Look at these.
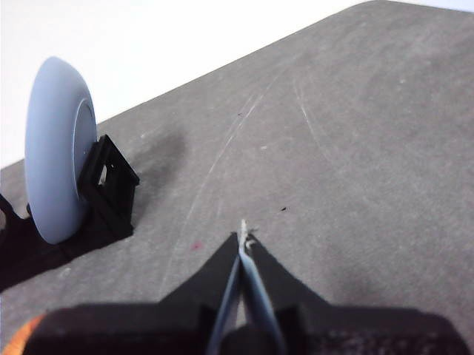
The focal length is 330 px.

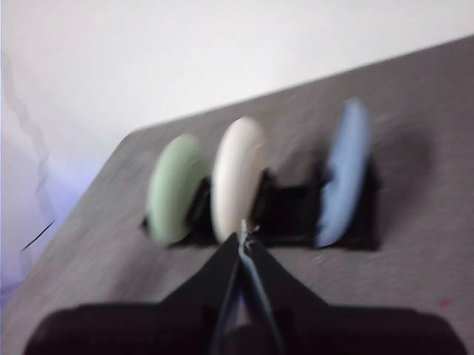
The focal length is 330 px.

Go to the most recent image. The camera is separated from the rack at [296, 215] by 550 millimeters.
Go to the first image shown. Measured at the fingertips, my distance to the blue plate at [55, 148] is 230 millimeters.
